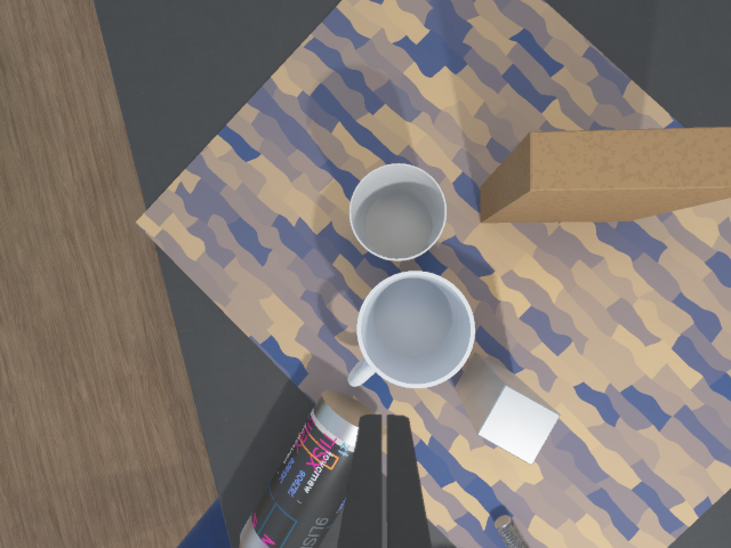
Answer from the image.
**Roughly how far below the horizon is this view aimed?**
About 86°

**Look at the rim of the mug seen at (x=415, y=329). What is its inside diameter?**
About 3.0 inches

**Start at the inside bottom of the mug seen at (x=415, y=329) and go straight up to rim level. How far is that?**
About 3.8 inches

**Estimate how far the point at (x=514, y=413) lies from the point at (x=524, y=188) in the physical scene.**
About 5.6 inches

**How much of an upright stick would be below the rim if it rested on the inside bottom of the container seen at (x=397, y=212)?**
About 3.6 inches

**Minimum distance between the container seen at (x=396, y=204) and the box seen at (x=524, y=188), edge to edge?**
About 1.6 inches

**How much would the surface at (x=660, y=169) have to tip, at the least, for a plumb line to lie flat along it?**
About 90°

